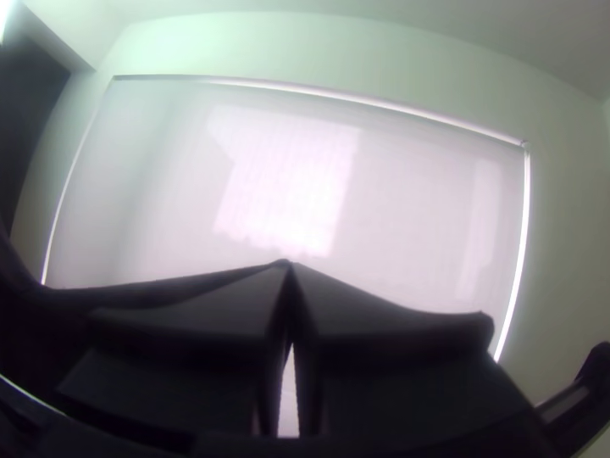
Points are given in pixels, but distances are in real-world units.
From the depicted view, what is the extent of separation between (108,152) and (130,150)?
0.135 m

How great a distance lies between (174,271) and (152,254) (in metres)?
0.113

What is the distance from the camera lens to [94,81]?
1096mm

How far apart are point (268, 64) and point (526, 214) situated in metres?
1.057

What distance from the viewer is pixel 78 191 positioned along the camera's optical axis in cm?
100.7

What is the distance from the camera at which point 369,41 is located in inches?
35.57

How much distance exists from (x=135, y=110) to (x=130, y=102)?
0.242 ft

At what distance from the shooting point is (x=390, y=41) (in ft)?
2.931

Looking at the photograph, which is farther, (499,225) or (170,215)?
(170,215)

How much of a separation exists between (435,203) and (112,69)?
158.8cm

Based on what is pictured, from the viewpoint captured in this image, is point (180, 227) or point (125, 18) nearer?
point (180, 227)

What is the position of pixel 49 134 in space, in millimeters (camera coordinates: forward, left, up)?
(1105, 1448, 483)

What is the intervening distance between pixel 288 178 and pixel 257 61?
489mm

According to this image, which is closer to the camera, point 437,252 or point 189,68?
point 437,252

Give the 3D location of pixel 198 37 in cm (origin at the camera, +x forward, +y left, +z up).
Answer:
(101.3, 46.6, 82.9)

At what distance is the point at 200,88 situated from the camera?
0.979 m

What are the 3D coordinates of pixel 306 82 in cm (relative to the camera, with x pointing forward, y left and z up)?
(91.3, -0.8, 50.0)

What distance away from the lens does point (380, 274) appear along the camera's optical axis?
813mm

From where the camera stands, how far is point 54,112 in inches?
44.38

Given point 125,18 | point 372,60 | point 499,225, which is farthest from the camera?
point 125,18

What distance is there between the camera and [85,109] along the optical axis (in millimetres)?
1073

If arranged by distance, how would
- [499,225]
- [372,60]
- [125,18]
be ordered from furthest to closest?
[125,18]
[372,60]
[499,225]

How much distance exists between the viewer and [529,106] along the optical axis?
0.791 m
